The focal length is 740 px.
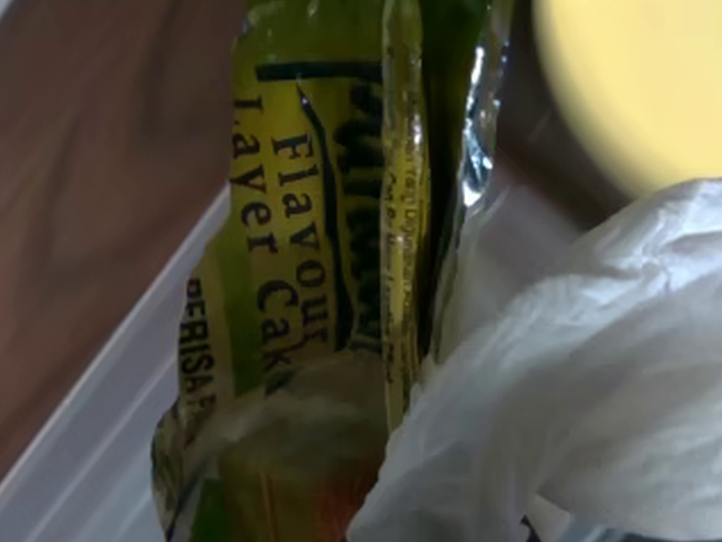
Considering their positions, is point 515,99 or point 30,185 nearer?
point 515,99

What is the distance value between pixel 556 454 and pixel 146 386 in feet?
0.910

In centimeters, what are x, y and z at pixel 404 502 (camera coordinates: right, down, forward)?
(0.5, 2.4, 8.0)

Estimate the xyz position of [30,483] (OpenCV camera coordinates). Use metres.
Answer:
(-0.151, 0.098, 0.362)

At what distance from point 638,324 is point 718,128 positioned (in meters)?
0.197

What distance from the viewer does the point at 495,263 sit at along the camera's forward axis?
0.892 feet

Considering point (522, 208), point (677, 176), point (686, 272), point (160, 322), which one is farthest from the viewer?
point (160, 322)

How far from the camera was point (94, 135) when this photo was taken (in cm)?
34.5

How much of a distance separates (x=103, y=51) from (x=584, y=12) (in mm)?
215

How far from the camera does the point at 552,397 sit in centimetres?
8.4

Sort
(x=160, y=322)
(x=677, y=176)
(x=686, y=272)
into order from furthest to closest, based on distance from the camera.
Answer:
(x=160, y=322) > (x=677, y=176) > (x=686, y=272)

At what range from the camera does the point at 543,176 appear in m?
0.269

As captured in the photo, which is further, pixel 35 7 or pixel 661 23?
pixel 35 7

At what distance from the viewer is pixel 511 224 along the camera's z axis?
0.886 ft

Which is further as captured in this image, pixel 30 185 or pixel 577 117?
pixel 30 185

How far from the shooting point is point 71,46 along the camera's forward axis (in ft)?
1.140

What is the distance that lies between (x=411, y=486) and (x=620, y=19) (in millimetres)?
224

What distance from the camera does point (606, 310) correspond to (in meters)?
0.081

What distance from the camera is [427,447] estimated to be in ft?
0.271

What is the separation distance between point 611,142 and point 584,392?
188mm

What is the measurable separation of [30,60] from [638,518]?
35.3cm

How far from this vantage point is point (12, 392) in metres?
0.367

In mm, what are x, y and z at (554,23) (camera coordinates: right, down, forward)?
(68, -87, 251)
